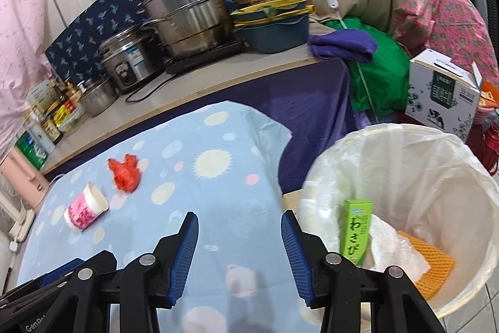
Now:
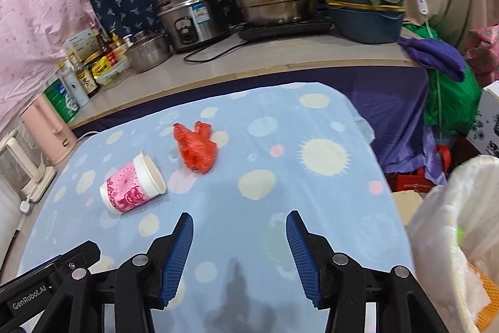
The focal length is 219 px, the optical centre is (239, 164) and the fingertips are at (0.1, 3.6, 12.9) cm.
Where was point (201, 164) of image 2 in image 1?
[127, 185]
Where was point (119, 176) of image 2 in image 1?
[76, 203]
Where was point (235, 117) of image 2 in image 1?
[155, 146]
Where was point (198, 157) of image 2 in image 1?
[125, 181]
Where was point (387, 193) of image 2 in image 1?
[264, 182]
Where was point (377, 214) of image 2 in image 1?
[250, 200]
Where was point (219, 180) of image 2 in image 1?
[140, 194]
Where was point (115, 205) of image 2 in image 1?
[75, 224]
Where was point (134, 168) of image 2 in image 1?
[84, 195]
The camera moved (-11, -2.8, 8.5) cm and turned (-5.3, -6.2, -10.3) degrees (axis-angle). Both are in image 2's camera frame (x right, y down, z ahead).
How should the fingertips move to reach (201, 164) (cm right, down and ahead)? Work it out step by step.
In image 1: (127, 185)
Lens distortion: too large to triangulate
Depth by eye ≈ 28.9 cm
Right of the camera = (x − centre x) × depth / focal length = (201 − 239) × 28.9 / 219 = -5.0 cm
Down from the camera = (y − centre y) × depth / focal length = (164 − 164) × 28.9 / 219 = 0.0 cm
Offset = (right, down, depth) − fingertips = (-5.0, 0.0, 28.9) − (0.1, 3.6, 12.9) = (-5.1, -3.6, 16.0) cm
Between the fingers? no
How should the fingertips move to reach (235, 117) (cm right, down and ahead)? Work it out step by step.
In image 1: (155, 146)
Lens distortion: too large to triangulate
Depth by eye ≈ 36.5 cm
Right of the camera = (x − centre x) × depth / focal length = (235 − 239) × 36.5 / 219 = -0.7 cm
Down from the camera = (y − centre y) × depth / focal length = (117 − 164) × 36.5 / 219 = -7.8 cm
Offset = (right, down, depth) − fingertips = (-0.7, -7.8, 36.5) − (0.1, 3.6, 12.9) = (-0.8, -11.4, 23.6) cm
Between the fingers? no
